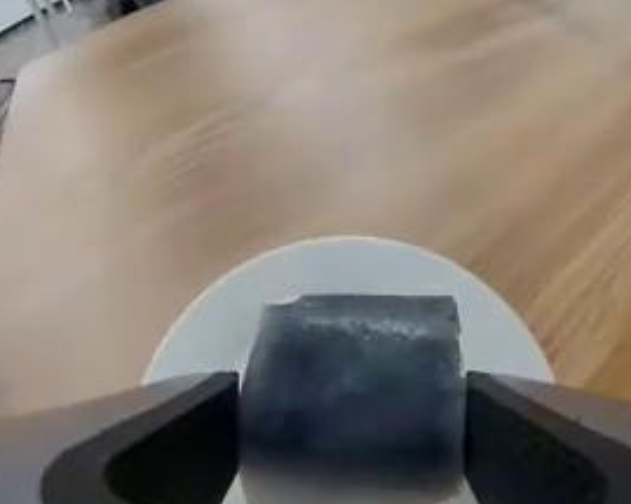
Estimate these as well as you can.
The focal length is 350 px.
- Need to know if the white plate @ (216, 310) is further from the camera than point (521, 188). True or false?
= False
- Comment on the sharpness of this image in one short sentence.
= The image is soft and somewhat blurry, with little fine detail.
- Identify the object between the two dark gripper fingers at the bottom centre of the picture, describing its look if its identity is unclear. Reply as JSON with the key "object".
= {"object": "dark blue-grey, roughly block-shaped or cylindrical item"}
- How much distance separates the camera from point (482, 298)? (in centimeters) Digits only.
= 13.1
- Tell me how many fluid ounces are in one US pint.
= 16 US fluid ounces
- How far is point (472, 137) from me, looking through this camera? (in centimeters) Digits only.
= 19.8
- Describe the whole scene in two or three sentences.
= A gripper's two dark fingers are on either side of a dark blue-grey object, with a round white plate-like surface behind it. Beneath them is a light wooden tabletop with visible grain, which fills most of the view. A bit of grey floor and some indistinct items show at the top left.
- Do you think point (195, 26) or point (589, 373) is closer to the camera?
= point (589, 373)
